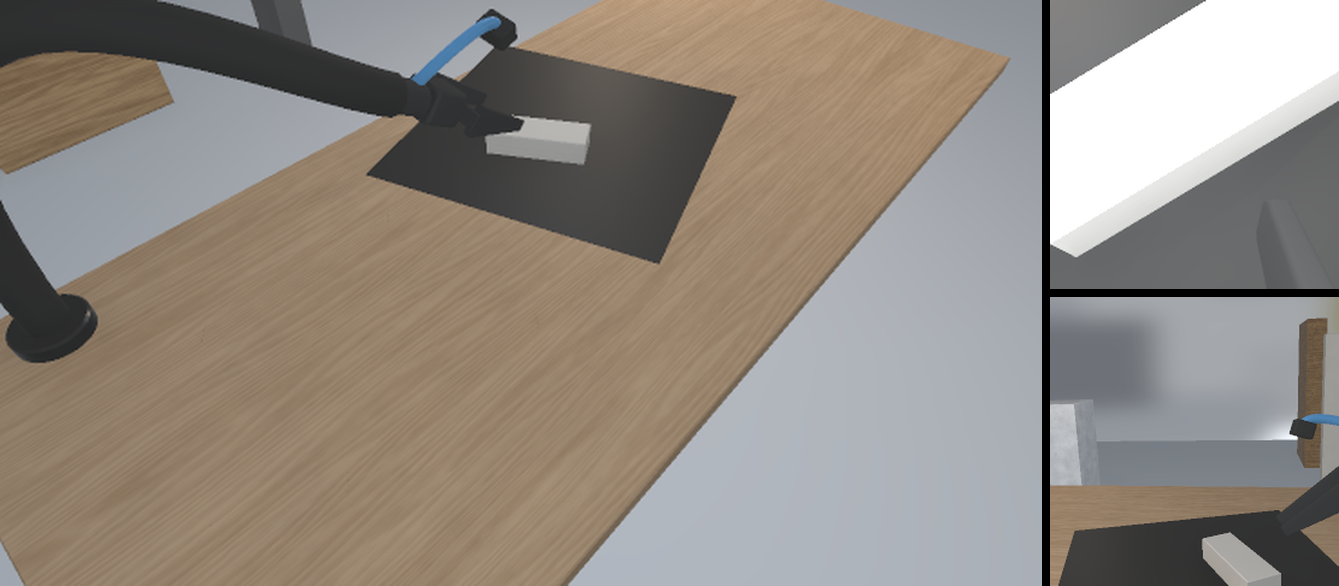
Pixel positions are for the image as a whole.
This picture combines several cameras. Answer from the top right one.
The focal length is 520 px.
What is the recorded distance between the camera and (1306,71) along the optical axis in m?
0.195

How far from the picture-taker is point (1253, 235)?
0.699 feet

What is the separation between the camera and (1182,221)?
217 mm

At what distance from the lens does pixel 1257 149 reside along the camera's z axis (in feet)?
0.741

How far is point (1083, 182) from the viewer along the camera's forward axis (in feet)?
0.611

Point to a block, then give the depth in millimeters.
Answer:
(1197,96), 195 millimeters

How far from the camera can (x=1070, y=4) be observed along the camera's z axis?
0.850 feet
